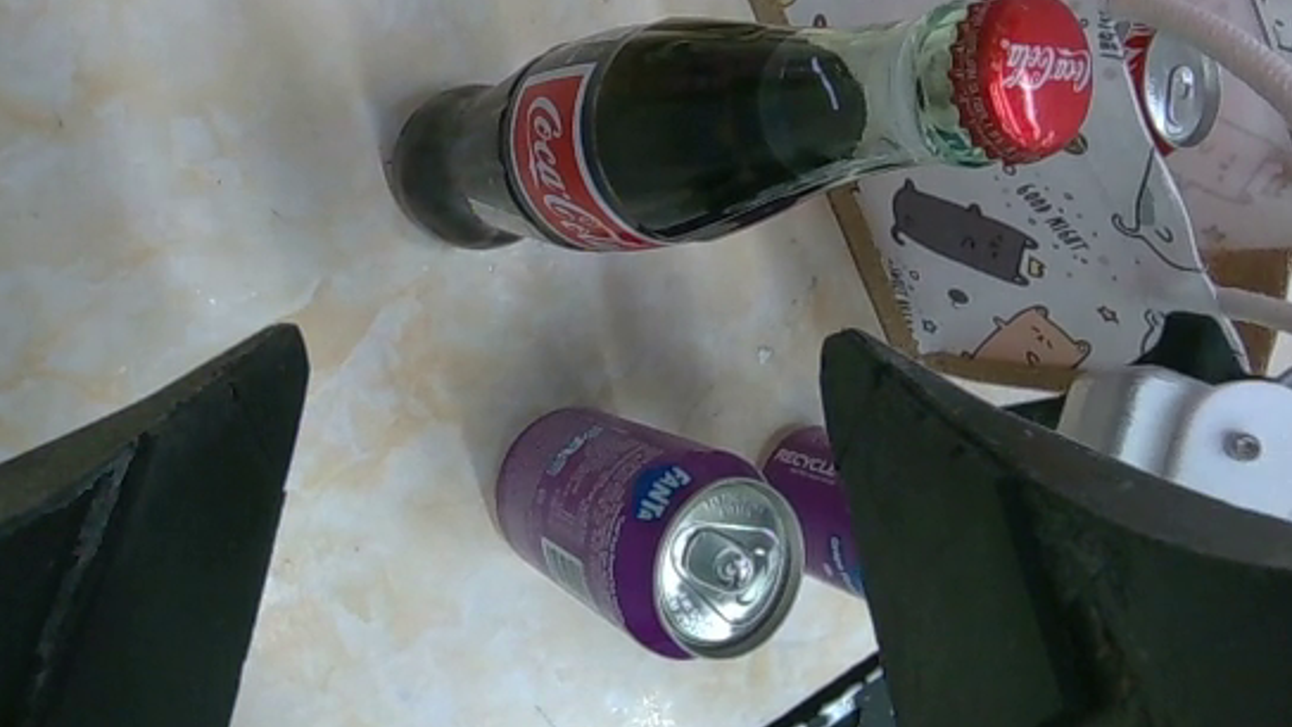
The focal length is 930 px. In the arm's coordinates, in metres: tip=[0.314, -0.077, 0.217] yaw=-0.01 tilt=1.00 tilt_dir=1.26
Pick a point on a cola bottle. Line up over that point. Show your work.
Cola bottle: pixel (666, 127)
Spot straight below the gripper: (331, 321)
Error right in the image ≈ 0.041 m
Error up in the image ≈ 0.045 m
Image right, in the arm's axes = (cos(yaw), sin(yaw)) = (cos(-0.01), sin(-0.01)) = (1.000, -0.010)
Image up, in the arm's axes = (-sin(yaw), cos(yaw)) = (0.010, 1.000)
Move = error right · image right + error up · image up = 0.041 · (1.000, -0.010) + 0.045 · (0.010, 1.000) = (0.041, 0.045) m
Goal = tip + move = (0.314, -0.077) + (0.041, 0.045) = (0.355, -0.032) m
Length of the move = √(0.041² + 0.045²) = 0.061 m
Lined up already (within 0.02 m)? 0.061 ≥ 0.02, so no
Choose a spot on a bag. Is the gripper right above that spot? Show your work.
Bag: pixel (1046, 234)
Spot straight below the gripper: (331, 321)
Error right in the image ≈ 0.262 m
Error up in the image ≈ 0.033 m
Image right, in the arm's axes = (cos(yaw), sin(yaw)) = (cos(-0.01), sin(-0.01)) = (1.000, -0.010)
Image up, in the arm's axes = (-sin(yaw), cos(yaw)) = (0.010, 1.000)
Move = error right · image right + error up · image up = 0.262 · (1.000, -0.010) + 0.033 · (0.010, 1.000) = (0.262, 0.030) m
Goal = tip + move = (0.314, -0.077) + (0.262, 0.030) = (0.576, -0.047) m
Length of the move = √(0.262² + 0.030²) = 0.264 m
Lined up (within 0.02 m)? 0.264 ≥ 0.02, so no
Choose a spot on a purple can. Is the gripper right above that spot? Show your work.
Purple can: pixel (654, 530)
Spot straight below the gripper: (331, 321)
Error right in the image ≈ 0.075 m
Error up in the image ≈ -0.059 m
Image right, in the arm's axes = (cos(yaw), sin(yaw)) = (cos(-0.01), sin(-0.01)) = (1.000, -0.010)
Image up, in the arm's axes = (-sin(yaw), cos(yaw)) = (0.010, 1.000)
Move = error right · image right + error up · image up = 0.075 · (1.000, -0.010) + (-0.059) · (0.010, 1.000) = (0.074, -0.060) m
Goal = tip + move = (0.314, -0.077) + (0.074, -0.060) = (0.388, -0.137) m
Length of the move = √(0.074² + (-0.060)²) = 0.095 m
Lined up (within 0.02 m)? 0.095 ≥ 0.02, so no
